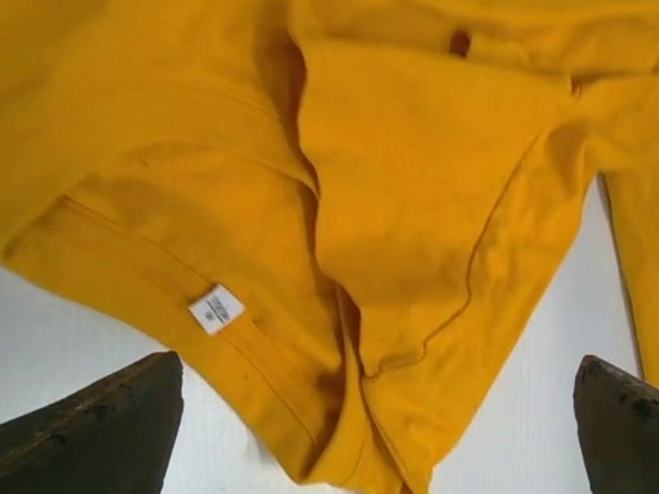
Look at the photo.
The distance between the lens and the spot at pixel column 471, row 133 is 0.306 meters.
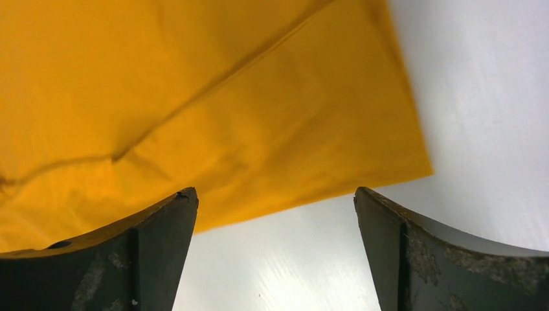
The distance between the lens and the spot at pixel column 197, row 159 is 0.230 meters.
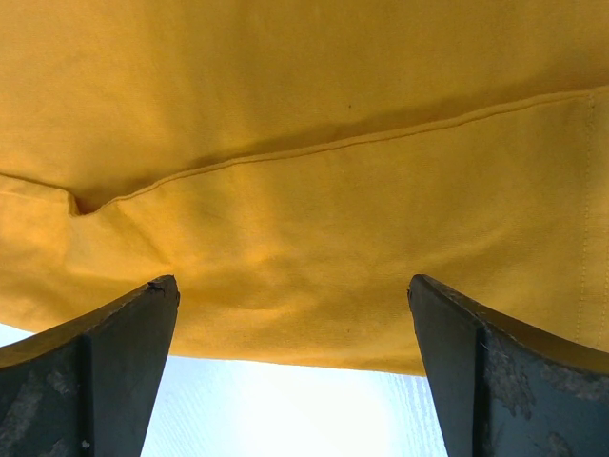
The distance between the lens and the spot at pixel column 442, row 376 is 0.117 meters.
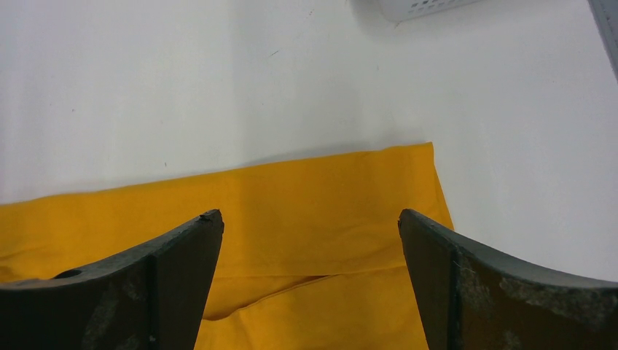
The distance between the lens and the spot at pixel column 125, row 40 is 0.361 meters.
